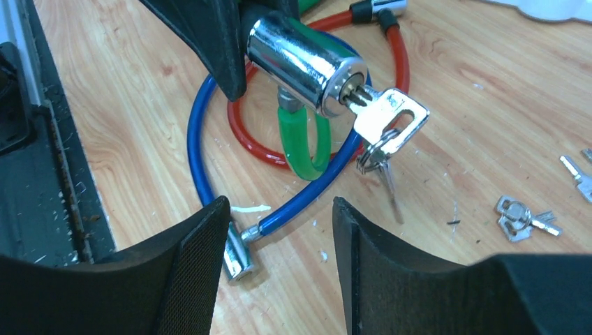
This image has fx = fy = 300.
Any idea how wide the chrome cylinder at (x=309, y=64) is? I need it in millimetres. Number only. 21
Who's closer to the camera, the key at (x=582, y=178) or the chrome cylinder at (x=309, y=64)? chrome cylinder
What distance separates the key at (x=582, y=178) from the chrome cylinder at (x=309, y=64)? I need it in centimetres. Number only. 25.9
